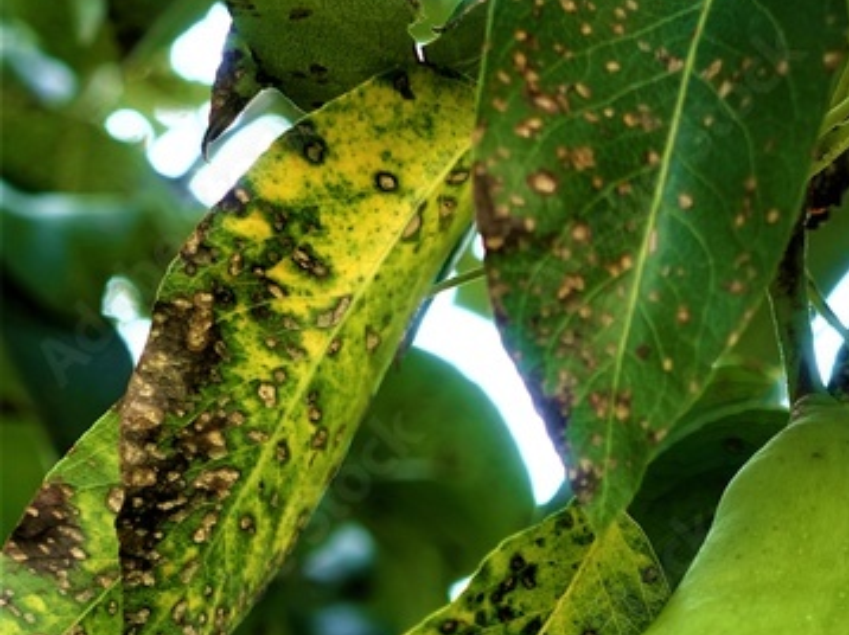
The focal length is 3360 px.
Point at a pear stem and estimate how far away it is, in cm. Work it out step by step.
Pixel: (795, 321)
Edge pixels: (798, 228), (800, 401)
Size in pixels = sqrt((800 - 798)^2 + (401 - 228)^2) = 173 px
Real size: about 1.9 cm
Depth = focal length * real size / size in pixels = 3360 * 1.9 / 173 = 36.9 cm
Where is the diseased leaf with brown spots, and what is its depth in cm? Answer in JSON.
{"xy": [648, 126], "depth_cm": 31.8}
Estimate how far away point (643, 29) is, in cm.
32.1
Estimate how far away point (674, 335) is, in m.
0.313
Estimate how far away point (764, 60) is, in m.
0.322
